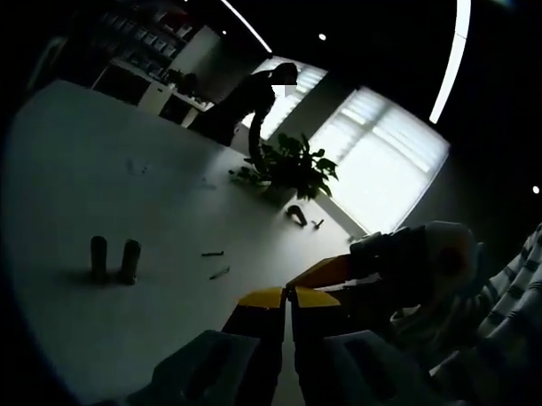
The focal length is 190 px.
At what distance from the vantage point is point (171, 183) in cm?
43.0

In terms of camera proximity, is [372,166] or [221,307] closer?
[221,307]

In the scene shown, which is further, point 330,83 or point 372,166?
point 330,83

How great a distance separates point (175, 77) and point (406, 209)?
12.714 ft

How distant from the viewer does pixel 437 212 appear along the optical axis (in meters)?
1.685

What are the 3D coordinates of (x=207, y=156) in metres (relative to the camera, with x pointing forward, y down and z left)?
(0.807, -0.211, 0.292)

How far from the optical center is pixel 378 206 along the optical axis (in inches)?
85.25

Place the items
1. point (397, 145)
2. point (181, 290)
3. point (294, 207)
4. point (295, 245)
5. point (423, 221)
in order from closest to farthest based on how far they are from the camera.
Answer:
1. point (181, 290)
2. point (295, 245)
3. point (294, 207)
4. point (423, 221)
5. point (397, 145)

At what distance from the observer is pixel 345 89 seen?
246.5cm

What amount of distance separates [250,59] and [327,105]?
9.164ft

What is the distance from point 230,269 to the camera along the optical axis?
338 millimetres

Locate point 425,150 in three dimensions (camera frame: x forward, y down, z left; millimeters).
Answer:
(1852, -739, -2078)

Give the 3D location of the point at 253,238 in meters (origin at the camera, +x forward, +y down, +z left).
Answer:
(0.502, 0.094, 0.048)

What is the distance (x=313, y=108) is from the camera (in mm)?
2710

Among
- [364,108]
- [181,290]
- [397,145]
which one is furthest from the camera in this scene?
[364,108]

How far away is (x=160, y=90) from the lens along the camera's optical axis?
6.263 ft

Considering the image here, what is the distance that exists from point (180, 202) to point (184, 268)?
18.4cm

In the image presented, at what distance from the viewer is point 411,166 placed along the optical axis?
6.431 ft

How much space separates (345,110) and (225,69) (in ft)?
11.837

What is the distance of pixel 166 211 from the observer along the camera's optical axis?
33.8 cm

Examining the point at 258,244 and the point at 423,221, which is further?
the point at 423,221

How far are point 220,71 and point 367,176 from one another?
15.103 ft

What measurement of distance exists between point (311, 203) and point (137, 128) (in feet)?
5.246
